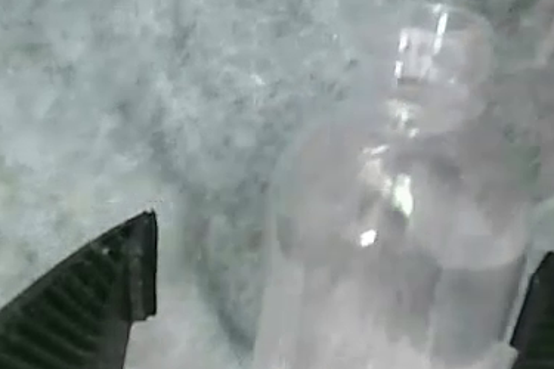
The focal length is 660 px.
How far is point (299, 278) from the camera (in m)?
0.13
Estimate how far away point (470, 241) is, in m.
0.13
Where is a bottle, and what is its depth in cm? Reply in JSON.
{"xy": [396, 211], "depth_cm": 12.5}
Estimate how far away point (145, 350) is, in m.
0.15
